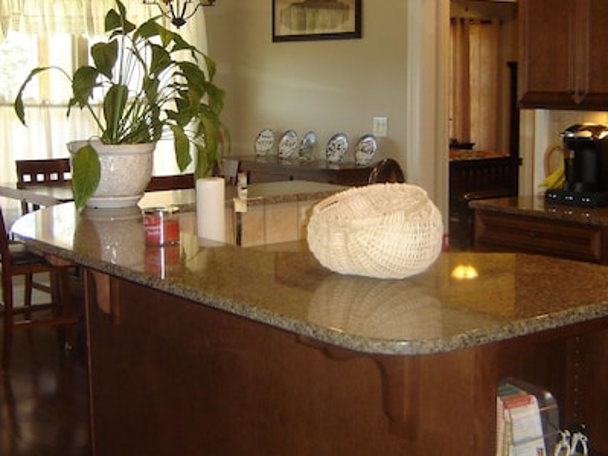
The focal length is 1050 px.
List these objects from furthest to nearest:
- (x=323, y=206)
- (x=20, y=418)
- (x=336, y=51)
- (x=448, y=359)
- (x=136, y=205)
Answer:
(x=336, y=51), (x=20, y=418), (x=136, y=205), (x=323, y=206), (x=448, y=359)

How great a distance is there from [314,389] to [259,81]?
17.2 feet

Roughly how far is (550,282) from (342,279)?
466mm

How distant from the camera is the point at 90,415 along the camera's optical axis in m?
3.29

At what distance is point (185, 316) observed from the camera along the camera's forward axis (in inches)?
109

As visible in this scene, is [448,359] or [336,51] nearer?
[448,359]

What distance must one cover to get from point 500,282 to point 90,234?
1.35 meters

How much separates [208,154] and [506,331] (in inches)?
70.8

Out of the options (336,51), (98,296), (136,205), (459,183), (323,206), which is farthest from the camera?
(459,183)

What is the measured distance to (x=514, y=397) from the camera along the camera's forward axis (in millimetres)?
2273

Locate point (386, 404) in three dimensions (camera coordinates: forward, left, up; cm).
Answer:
(207, -16, -35)

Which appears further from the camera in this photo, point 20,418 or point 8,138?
point 8,138

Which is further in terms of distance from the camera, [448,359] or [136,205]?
[136,205]

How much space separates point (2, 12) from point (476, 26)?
414 cm

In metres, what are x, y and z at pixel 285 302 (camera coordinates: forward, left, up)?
(2.17, 0.04, -0.15)

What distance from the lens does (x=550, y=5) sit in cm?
499

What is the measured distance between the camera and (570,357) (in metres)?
2.48

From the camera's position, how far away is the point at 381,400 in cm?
217

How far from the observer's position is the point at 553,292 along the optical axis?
2.23m

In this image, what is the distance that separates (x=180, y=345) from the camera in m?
2.82

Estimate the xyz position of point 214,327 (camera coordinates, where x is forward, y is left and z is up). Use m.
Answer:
(2.67, 0.23, -0.25)

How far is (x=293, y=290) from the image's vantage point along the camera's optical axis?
228 cm

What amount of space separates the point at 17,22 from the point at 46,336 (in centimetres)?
203
